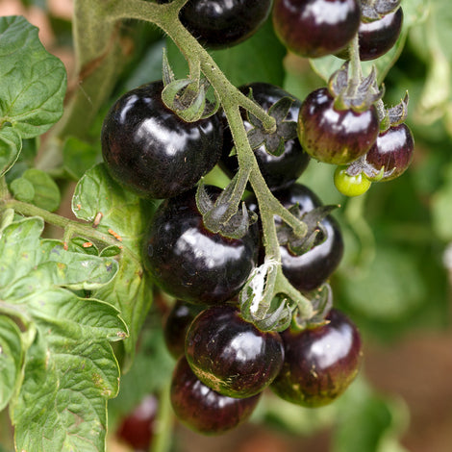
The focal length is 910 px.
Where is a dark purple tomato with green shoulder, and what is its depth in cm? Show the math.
Pixel: (157, 144)
Edges: (103, 123), (213, 166)
Size in pixels = sqrt((213 - 103)^2 + (166 - 123)^2) = 118 px
Real size ≈ 3.4 cm
Distance from the camera = focal length * real size / size in pixels = 910 * 3.4 / 118 = 26.2 cm
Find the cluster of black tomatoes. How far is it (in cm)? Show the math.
Pixel: (226, 263)
Edges: (154, 85), (287, 399)
Size in pixels = sqrt((287 - 154)^2 + (399 - 85)^2) = 341 px
Real size ≈ 10.0 cm
Distance from the camera = focal length * real size / size in pixels = 910 * 10.0 / 341 = 26.7 cm
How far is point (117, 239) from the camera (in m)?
0.280
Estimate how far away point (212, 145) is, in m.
0.262
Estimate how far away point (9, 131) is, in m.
0.271
